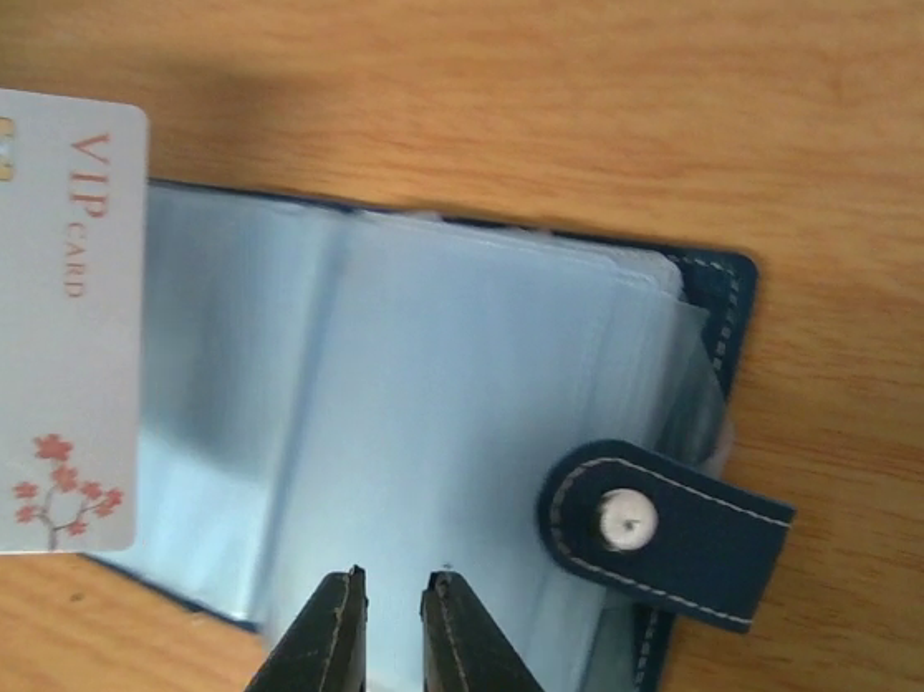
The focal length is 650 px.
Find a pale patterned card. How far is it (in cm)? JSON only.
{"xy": [5, 194], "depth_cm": 11.6}
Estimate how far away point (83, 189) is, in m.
0.12
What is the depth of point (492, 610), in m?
0.12
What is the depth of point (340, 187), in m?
0.15
